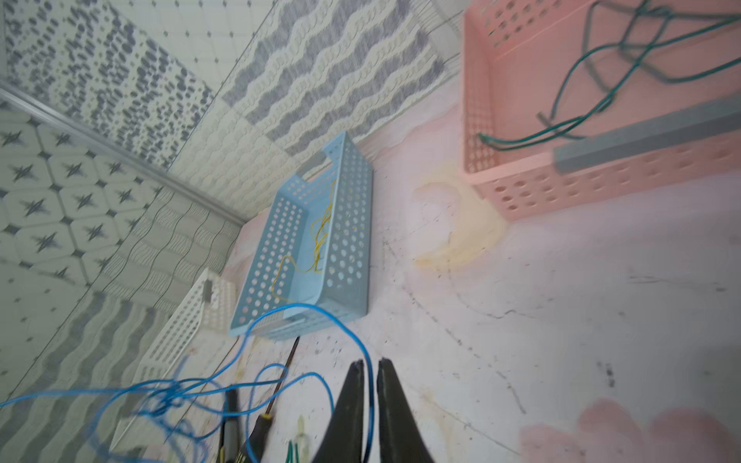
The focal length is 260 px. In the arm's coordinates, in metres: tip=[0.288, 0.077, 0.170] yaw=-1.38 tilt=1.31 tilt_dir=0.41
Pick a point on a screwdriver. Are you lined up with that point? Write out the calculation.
Screwdriver: at (258, 436)
Spot straight below the gripper: (511, 433)
Offset right in the picture ~ -0.307 m
Offset up in the picture ~ 0.020 m
Picture right, in the arm's axes = (cos(yaw), sin(yaw)) = (cos(-1.38), sin(-1.38)) = (0.190, -0.982)
Picture up, in the arm's axes = (-sin(yaw), cos(yaw)) = (0.982, 0.190)
Move = offset right * picture right + offset up * picture up = -0.307 * (0.190, -0.982) + 0.020 * (0.982, 0.190) = (-0.039, 0.305) m
Target = tip + move = (0.288, 0.077) + (-0.039, 0.305) = (0.249, 0.382) m
Distance to move = sqrt((-0.039)**2 + 0.305**2) = 0.307 m
Lined up (within 0.02 m)? 0.307 >= 0.02, so no
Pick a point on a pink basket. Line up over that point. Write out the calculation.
Pink basket: at (521, 36)
Spot straight below the gripper: (511, 433)
Offset right in the picture ~ 0.171 m
Offset up in the picture ~ 0.390 m
Picture right, in the arm's axes = (cos(yaw), sin(yaw)) = (cos(-1.38), sin(-1.38)) = (0.190, -0.982)
Picture up, in the arm's axes = (-sin(yaw), cos(yaw)) = (0.982, 0.190)
Move = offset right * picture right + offset up * picture up = 0.171 * (0.190, -0.982) + 0.390 * (0.982, 0.190) = (0.415, -0.094) m
Target = tip + move = (0.288, 0.077) + (0.415, -0.094) = (0.703, -0.017) m
Distance to move = sqrt(0.415**2 + (-0.094)**2) = 0.426 m
Lined up to begin with (within 0.02 m)? 0.426 >= 0.02, so no
